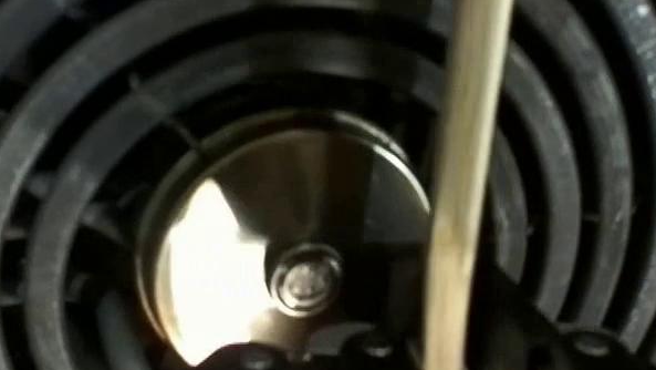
Of the spot at (492, 7) and the spot at (184, 332), the one with the larger depth is the spot at (184, 332).
The distance between the lens and the thin pale wooden rod at (480, 34) is 13.1 cm.
The distance from the camera to the spot at (466, 235) is 14.2 cm.
